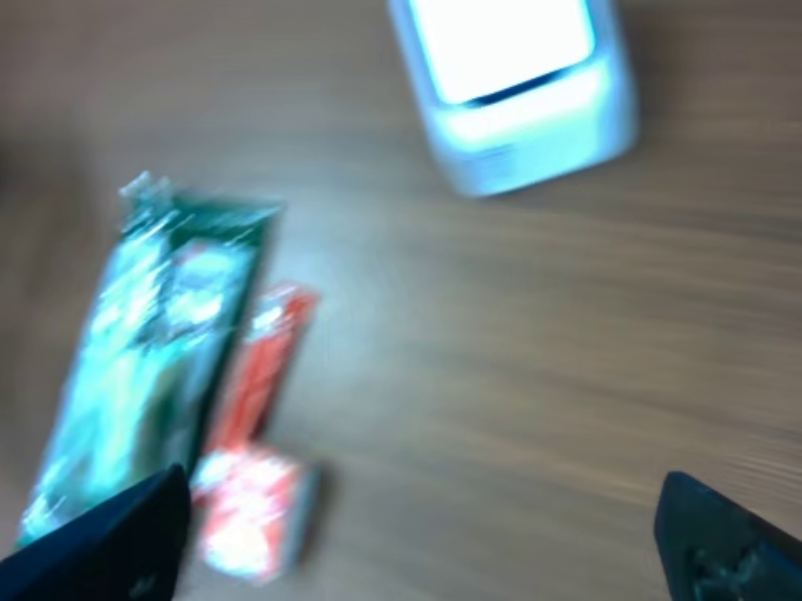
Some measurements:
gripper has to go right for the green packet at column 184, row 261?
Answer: No
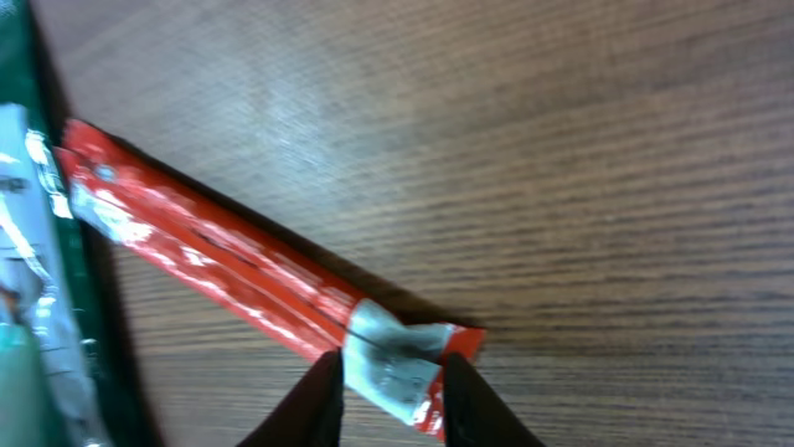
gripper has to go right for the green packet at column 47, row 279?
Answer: No
